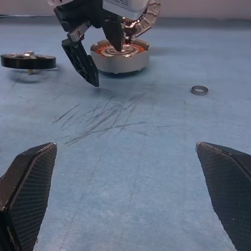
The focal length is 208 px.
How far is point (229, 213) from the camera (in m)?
0.077
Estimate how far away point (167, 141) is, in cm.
21.3
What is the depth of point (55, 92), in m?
0.307
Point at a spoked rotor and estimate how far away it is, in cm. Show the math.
Location: (29, 60)
Opposite edges: (2, 65), (55, 59)
Size in the image = √((55 − 2)² + (65 − 59)²) = 53 px
Physical size ≈ 8.4 cm
Depth = focal length × physical size ÷ size in the image = 208 × 8.4 ÷ 53 = 33.0 cm
